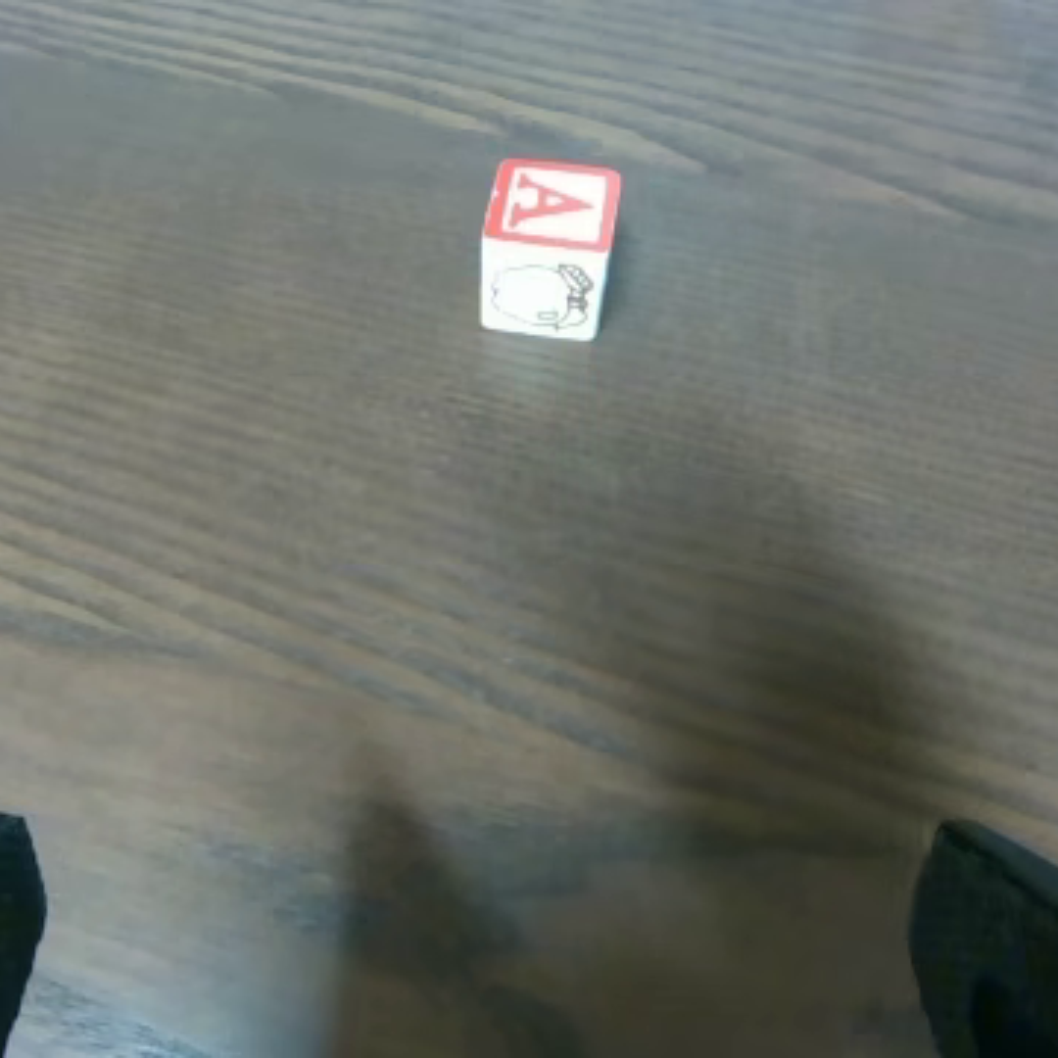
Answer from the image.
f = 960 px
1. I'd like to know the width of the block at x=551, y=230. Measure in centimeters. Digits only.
3.0
